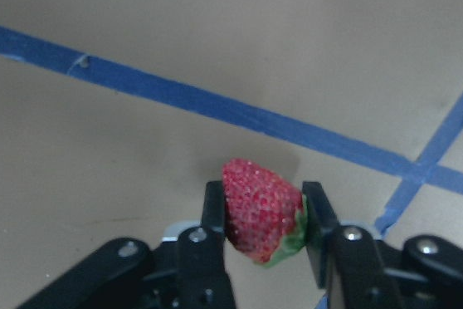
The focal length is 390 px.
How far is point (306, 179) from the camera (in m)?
0.157
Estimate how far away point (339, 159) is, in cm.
15.4
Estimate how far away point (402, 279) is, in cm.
10.0
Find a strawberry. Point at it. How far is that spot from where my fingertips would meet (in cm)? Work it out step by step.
Where the fingertips would meet: at (264, 208), depth ≈ 15.9 cm
Strawberry: at (265, 207), depth ≈ 13.4 cm
Forward = object depth - fingertip depth = 13.4 - 15.9 = -2.5 cm
Right of the fingertips ≈ -0.1 cm
Down from the fingertips ≈ -0.6 cm
Straight-line distance = √(forward² + right² + down²) = √((-2.5)² + (-0.1)² + (-0.6)²) = 2.6 cm
